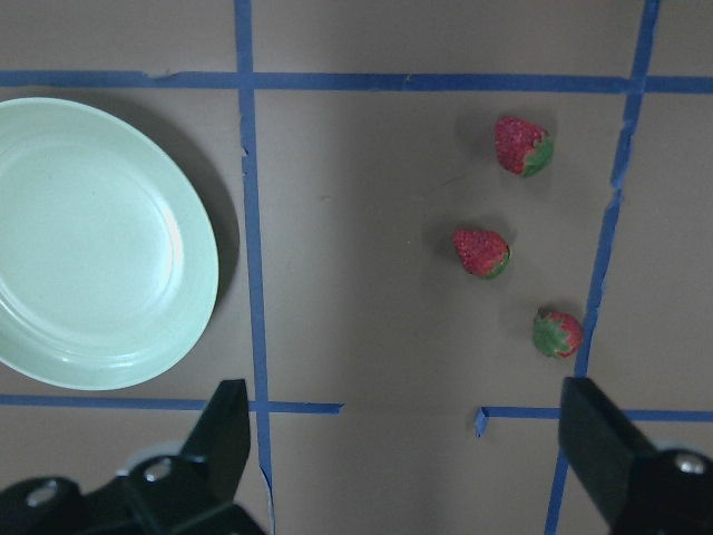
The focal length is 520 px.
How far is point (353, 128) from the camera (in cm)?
32.7
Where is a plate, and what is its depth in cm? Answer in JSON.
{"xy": [109, 255], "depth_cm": 35.5}
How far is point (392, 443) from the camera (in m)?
0.409
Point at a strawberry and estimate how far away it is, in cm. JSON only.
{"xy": [524, 144], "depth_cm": 30.0}
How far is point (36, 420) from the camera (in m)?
0.412
